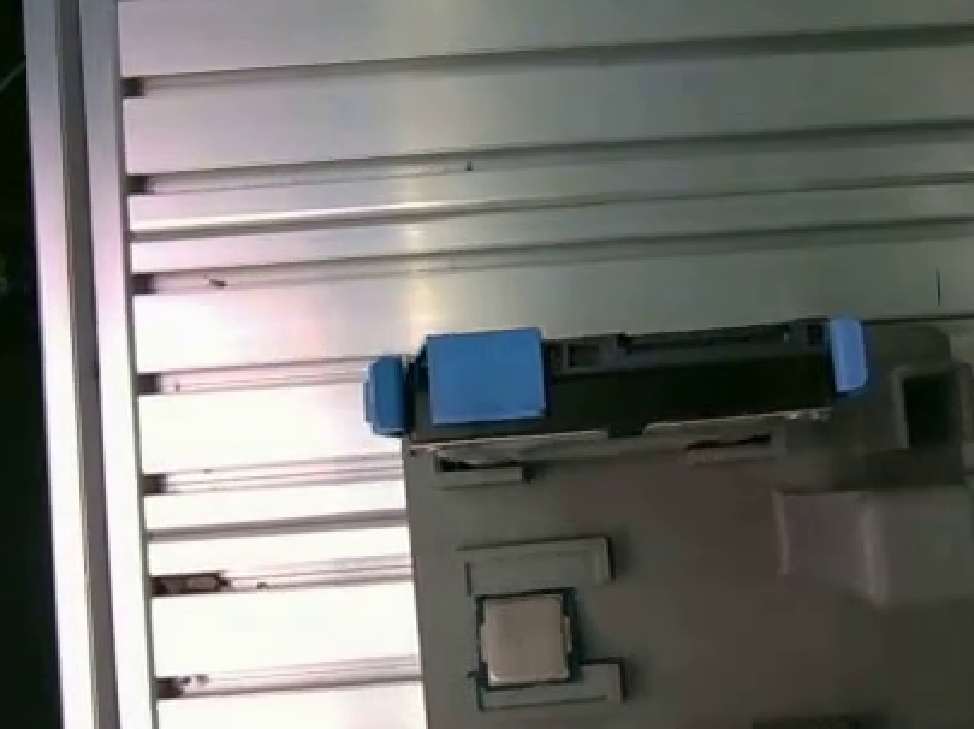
**Question:** Would a 80 millimetres slot accommodate the processor chip widthwise? Reply YES or NO. (Use absent if it's out of view.)
**Answer:** YES

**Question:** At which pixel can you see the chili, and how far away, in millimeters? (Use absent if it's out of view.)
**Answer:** absent

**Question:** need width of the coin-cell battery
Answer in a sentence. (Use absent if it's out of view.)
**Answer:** absent

